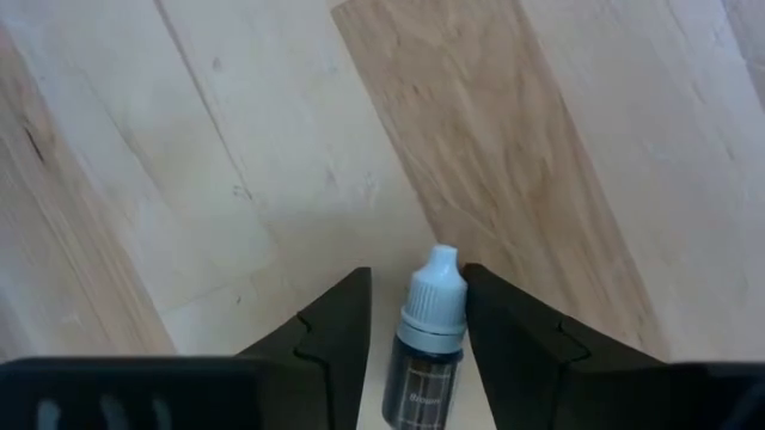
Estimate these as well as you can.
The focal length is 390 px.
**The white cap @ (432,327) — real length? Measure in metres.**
~0.026 m

